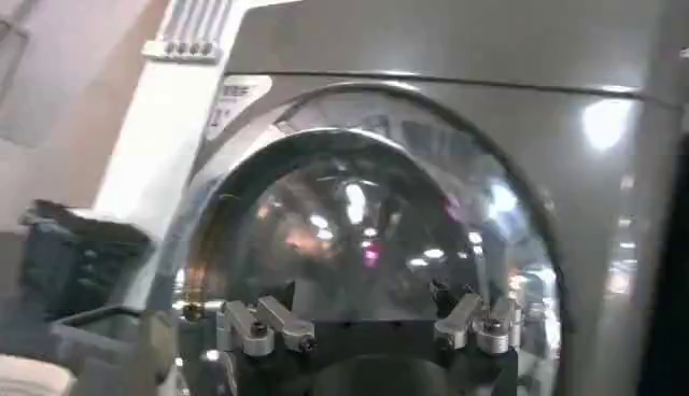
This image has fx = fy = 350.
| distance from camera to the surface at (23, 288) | 161.5 cm |
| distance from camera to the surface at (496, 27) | 45.3 cm |
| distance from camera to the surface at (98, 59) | 143.5 cm |
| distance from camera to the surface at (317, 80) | 51.7 cm |
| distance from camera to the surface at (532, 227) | 36.7 cm |
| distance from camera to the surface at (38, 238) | 151.6 cm |
